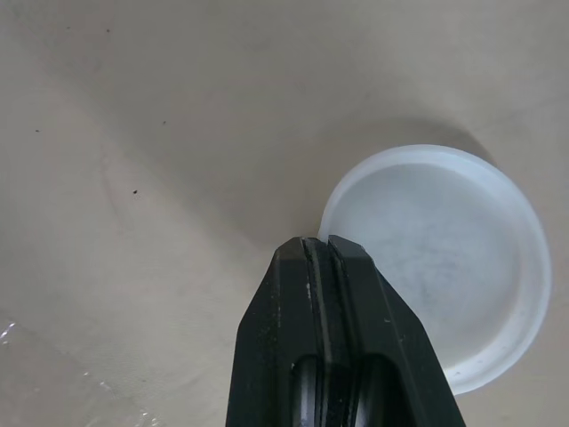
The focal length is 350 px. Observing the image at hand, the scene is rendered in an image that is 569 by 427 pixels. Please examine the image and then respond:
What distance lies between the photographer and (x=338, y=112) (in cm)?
10.1

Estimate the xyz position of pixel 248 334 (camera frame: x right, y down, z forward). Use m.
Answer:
(-0.007, 0.022, 0.064)

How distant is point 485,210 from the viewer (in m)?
0.10

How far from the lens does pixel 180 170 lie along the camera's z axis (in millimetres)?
101

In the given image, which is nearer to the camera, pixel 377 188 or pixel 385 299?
pixel 385 299

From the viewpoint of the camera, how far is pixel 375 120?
0.334ft

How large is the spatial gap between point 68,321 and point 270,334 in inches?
3.07

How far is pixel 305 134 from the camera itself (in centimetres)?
10.1

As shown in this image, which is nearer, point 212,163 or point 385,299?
point 385,299

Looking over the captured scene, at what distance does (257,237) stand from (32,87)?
77 mm

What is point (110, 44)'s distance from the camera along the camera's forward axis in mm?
97

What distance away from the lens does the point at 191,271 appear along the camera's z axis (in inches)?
4.12

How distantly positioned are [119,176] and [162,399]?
71 mm

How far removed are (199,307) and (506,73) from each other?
0.385 feet

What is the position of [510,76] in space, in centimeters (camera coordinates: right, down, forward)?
(6.8, -4.2, 10.4)

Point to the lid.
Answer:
(445, 259)

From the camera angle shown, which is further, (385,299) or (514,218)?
(514,218)

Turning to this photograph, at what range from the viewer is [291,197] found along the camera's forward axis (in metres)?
0.10
